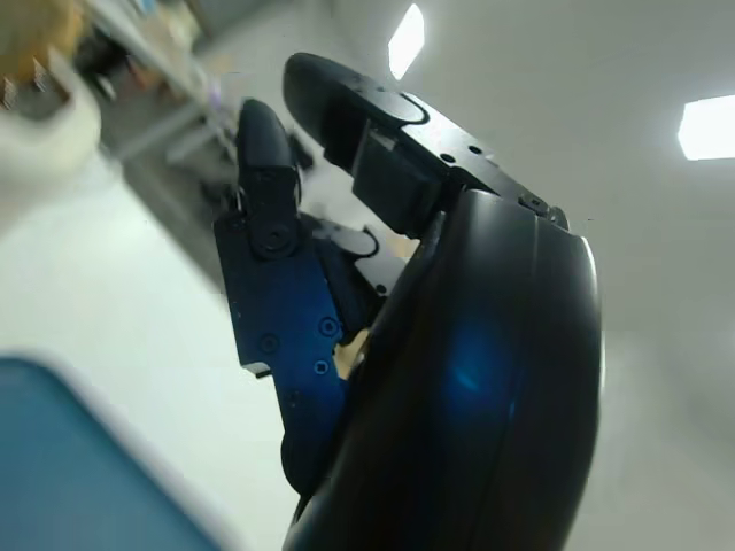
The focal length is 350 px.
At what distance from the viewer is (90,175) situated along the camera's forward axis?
1.619 ft

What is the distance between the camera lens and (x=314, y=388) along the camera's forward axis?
0.243 ft

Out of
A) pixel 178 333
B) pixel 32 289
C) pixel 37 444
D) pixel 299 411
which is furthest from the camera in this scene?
pixel 178 333

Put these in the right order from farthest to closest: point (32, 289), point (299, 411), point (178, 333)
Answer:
1. point (178, 333)
2. point (32, 289)
3. point (299, 411)

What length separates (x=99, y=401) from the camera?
282 mm

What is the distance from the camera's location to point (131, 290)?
417 mm

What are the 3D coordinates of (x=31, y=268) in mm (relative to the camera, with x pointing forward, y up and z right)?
(304, 3, -291)

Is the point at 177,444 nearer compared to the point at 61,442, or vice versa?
the point at 61,442

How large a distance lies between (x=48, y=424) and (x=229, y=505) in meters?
0.190

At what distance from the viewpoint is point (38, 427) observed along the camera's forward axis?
0.221 meters

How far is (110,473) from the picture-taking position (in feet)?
0.813

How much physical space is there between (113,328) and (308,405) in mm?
367

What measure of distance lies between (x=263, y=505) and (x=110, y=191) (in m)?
0.488

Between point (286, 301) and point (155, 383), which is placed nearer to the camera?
point (286, 301)

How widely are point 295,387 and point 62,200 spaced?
47.9 centimetres

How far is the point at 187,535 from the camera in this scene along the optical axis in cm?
27.2

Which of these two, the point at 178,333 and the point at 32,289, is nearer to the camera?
the point at 32,289

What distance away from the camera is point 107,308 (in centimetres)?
36.2

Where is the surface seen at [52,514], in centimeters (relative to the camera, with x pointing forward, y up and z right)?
(19.4, -14.2, -17.8)

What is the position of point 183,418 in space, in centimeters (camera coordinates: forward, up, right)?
(36.4, -15.5, -18.4)

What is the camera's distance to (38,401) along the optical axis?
23.4 centimetres

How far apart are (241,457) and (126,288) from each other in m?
0.244

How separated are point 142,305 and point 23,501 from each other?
26.2 centimetres
